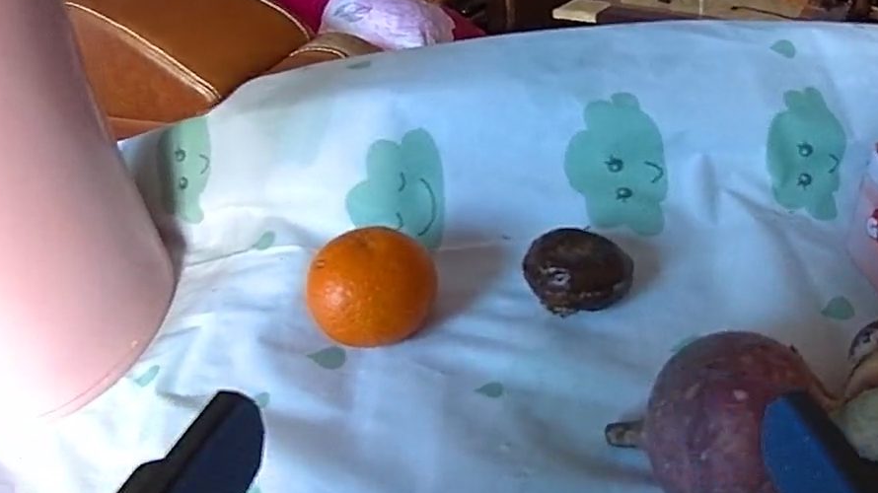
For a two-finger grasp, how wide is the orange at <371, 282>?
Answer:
approximately 4.6 centimeters
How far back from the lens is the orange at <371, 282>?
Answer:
approximately 20.0 centimeters
